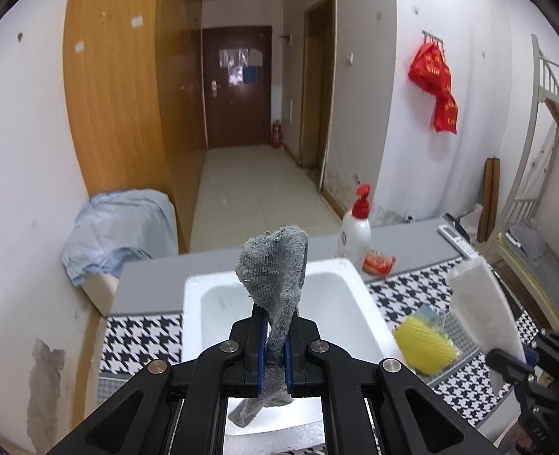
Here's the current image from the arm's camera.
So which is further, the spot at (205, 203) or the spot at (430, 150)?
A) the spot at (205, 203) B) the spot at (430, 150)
A) the spot at (205, 203)
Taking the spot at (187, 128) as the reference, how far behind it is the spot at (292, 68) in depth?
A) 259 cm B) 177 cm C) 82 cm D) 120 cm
C) 82 cm
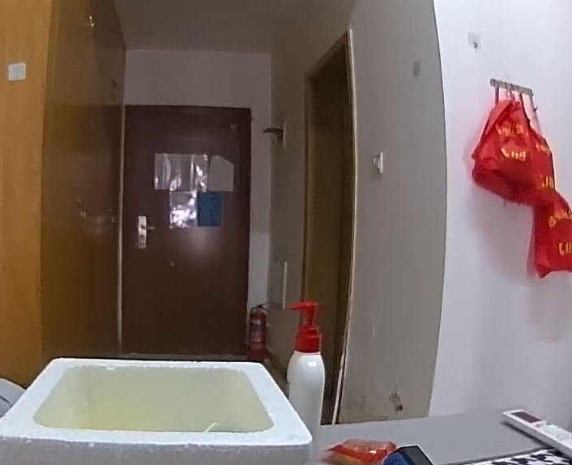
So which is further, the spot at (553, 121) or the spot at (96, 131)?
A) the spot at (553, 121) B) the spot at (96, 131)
B) the spot at (96, 131)
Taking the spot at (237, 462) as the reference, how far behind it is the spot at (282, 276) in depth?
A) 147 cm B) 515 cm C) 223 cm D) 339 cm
D) 339 cm
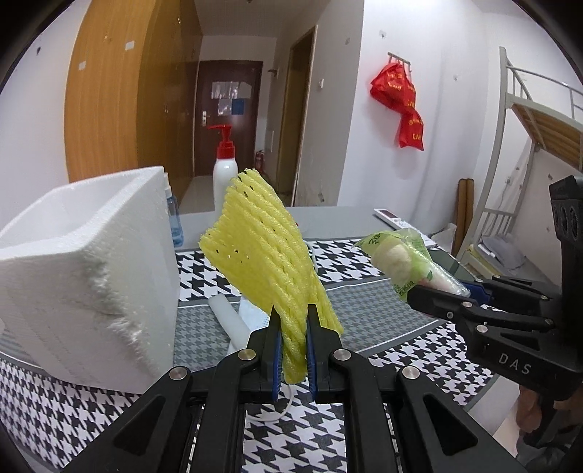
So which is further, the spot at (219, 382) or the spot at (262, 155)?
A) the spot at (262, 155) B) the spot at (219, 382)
A) the spot at (262, 155)
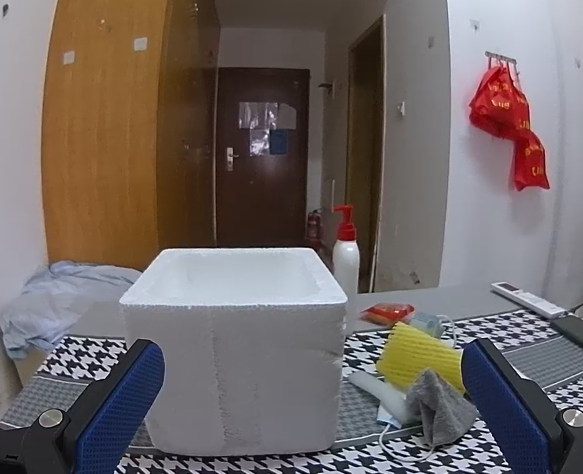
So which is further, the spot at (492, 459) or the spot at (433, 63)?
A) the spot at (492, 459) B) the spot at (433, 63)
B) the spot at (433, 63)
